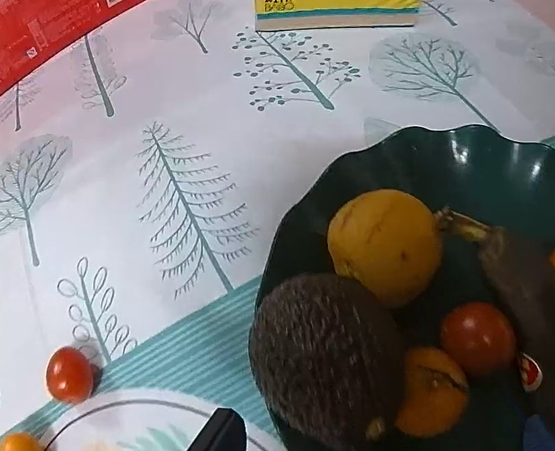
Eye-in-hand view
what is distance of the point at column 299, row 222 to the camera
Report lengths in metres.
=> 0.207 m
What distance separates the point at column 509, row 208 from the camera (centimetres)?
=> 22.1 cm
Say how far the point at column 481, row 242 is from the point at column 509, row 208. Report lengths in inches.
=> 2.6 in
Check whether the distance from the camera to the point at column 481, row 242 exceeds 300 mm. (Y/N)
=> N
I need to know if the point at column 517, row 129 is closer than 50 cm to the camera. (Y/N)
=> Y
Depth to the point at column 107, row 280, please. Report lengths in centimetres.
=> 23.4 cm
